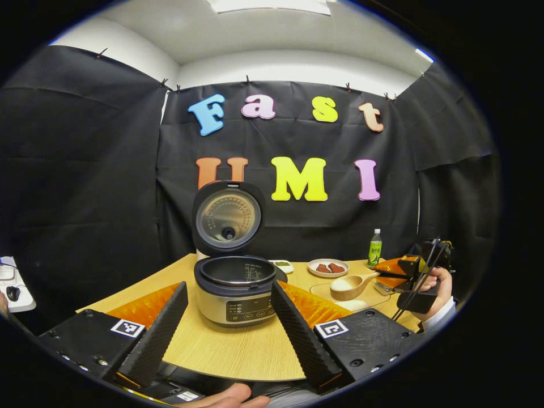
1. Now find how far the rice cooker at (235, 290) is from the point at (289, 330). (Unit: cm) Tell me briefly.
Roughly 28 centimeters in a straight line.
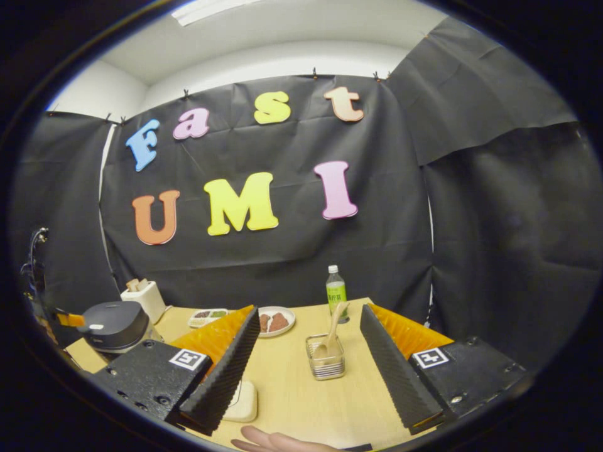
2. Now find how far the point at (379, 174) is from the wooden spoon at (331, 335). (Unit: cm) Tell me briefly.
Roughly 84 centimeters in a straight line.
